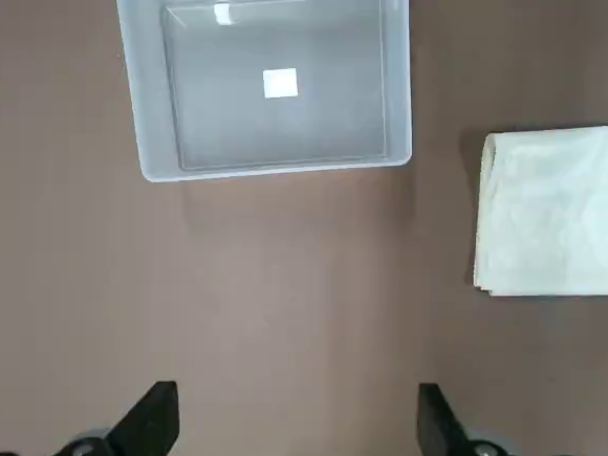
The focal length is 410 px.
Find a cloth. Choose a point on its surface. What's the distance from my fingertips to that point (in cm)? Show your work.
Where the fingertips would meet: pixel (301, 389), depth ≈ 15.6 cm
Cloth: pixel (566, 222), depth ≈ 57.4 cm
Forward = object depth - fingertip depth = 57.4 - 15.6 = 41.8 cm
Right of the fingertips ≈ 35.5 cm
Down from the fingertips ≈ -10.0 cm
Straight-line distance = √(forward² + right² + down²) = √(41.8² + 35.5² + (-10.0)²) = 55.7 cm
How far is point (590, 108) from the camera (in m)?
0.563
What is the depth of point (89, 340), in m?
0.629
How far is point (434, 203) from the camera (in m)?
0.588
